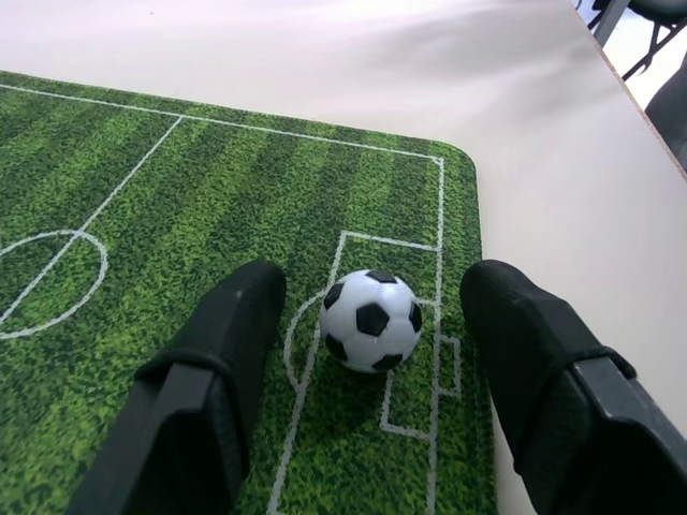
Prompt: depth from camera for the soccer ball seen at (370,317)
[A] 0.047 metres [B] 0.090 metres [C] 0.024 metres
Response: [B]

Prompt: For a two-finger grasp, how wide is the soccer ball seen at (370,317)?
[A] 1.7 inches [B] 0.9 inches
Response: [B]

